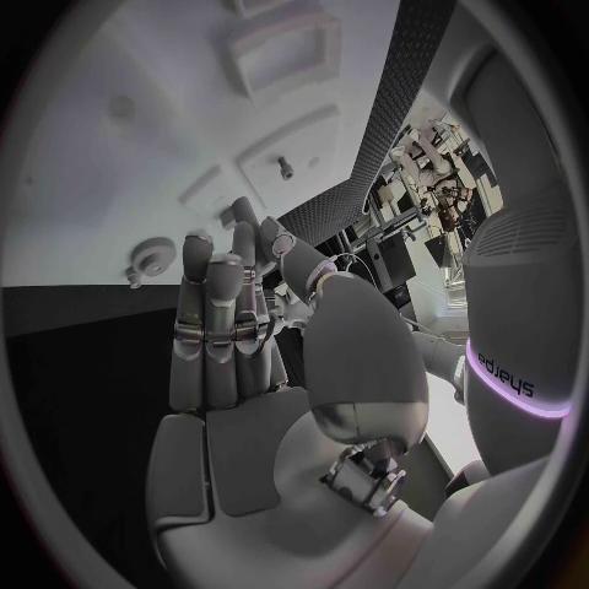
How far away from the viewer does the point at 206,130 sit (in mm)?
92

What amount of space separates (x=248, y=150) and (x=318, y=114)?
72mm

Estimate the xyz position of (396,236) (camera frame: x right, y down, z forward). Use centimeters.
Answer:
(84.7, -36.2, 111.6)

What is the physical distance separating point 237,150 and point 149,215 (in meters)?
0.102

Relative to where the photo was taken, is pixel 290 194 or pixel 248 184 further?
pixel 290 194

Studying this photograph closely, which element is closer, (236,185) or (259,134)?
(259,134)

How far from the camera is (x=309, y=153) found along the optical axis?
0.542 feet

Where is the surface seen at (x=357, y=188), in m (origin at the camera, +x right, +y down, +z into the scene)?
(0.158, -0.197, 0.338)

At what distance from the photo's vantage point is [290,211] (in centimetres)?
29.8

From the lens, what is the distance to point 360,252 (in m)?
1.186

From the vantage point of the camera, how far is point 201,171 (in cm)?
12.3

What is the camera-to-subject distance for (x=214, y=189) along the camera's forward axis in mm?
149

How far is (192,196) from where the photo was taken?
0.458 ft

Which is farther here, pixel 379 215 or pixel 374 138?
pixel 379 215

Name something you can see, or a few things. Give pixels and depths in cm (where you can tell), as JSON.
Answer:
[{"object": "bare palm", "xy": [244, 450]}, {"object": "board", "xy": [111, 136]}, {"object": "gear", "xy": [150, 258], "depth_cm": 15.6}]

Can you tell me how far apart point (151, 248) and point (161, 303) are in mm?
244

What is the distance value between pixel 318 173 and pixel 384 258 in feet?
3.825

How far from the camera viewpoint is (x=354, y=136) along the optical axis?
16.9cm
